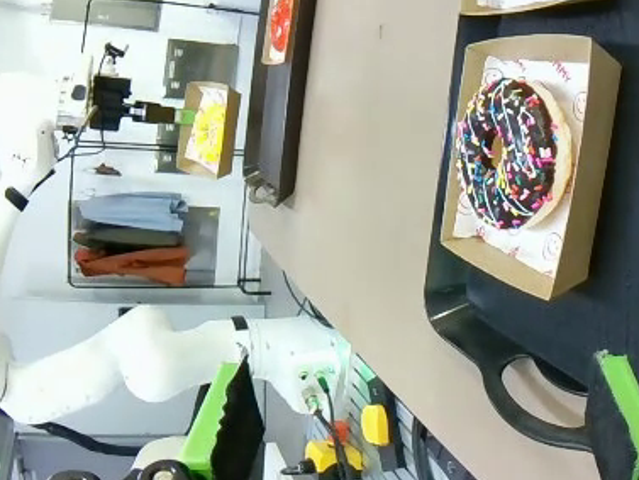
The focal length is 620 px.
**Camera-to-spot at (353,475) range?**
The distance between the lens and the spot at (353,475) is 1.032 m.

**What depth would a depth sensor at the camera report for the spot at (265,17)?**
In this image, the depth of the spot at (265,17) is roughly 1.083 m.

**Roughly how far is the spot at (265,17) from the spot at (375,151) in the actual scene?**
distance from the spot at (265,17) to the spot at (375,151) is roughly 0.573 m

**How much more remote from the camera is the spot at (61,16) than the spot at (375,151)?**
Depth-wise, the spot at (61,16) exceeds the spot at (375,151) by 3.301 m.

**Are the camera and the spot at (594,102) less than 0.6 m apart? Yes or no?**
Yes

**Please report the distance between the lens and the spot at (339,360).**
Looking through the camera, the spot at (339,360) is about 1.085 m away.

